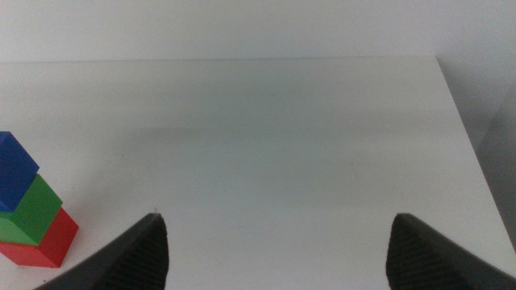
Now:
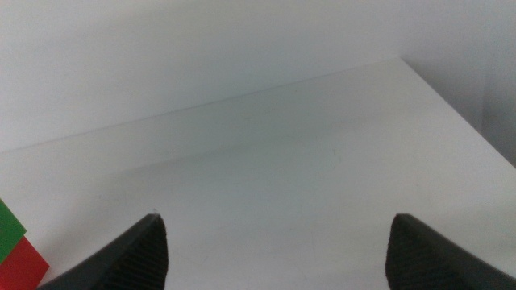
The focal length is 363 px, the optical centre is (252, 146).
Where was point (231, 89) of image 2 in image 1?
[259, 50]
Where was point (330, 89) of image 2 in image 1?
[358, 79]
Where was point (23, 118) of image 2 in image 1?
[37, 35]
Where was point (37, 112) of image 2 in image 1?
[52, 31]
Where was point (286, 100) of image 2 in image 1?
[313, 79]
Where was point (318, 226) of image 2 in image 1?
[325, 247]
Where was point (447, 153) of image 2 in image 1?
[452, 196]
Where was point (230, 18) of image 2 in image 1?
out of view
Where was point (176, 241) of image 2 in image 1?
[197, 229]
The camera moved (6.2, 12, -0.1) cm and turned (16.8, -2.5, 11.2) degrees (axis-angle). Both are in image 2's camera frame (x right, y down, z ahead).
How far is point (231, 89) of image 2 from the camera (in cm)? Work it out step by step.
Same point in image 1: (259, 50)
Lens distortion: small
Corrected for the turn = (259, 50) rotated by (-16.8, 2.5, -11.2) degrees = (266, 157)
Shift in y = 157 - 89 = 68 px
Pixels from centre = 157 - 146 = 11 px
Depth = (focal length * move down - pixels from centre * move ahead) / shift = (363 * 12 - 11 * (-0.1)) / 68 = (4356 - (-1.1)) / 68 = 4357.1 / 68 = 64.1 cm
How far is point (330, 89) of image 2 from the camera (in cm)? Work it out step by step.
Same point in image 1: (358, 79)
Lens distortion: small
Corrected for the turn = (358, 79) rotated by (-16.8, 2.5, -11.2) degrees = (369, 165)
Shift in y = 165 - 89 = 76 px
Pixels from centre = 165 - 146 = 19 px
Depth = (focal length * move down - pixels from centre * move ahead) / shift = (363 * 12 - 19 * (-0.1)) / 76 = (4356 - (-1.9)) / 76 = 4357.9 / 76 = 57.3 cm
